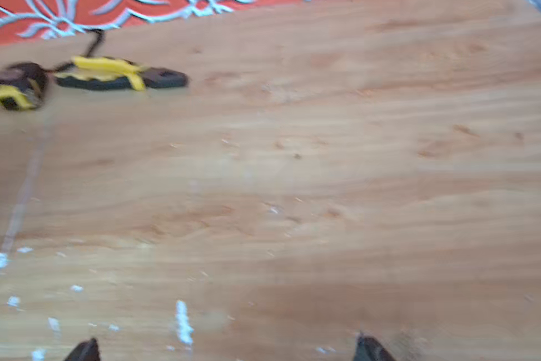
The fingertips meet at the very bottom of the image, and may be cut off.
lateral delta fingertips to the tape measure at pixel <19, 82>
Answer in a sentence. To line the gripper up with the tape measure at pixel <19, 82>, it needs to move 243 mm to the left.
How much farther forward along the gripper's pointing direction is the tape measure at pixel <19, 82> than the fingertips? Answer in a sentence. In the gripper's forward direction, the gap from the tips to the tape measure at pixel <19, 82> measures 370 mm.
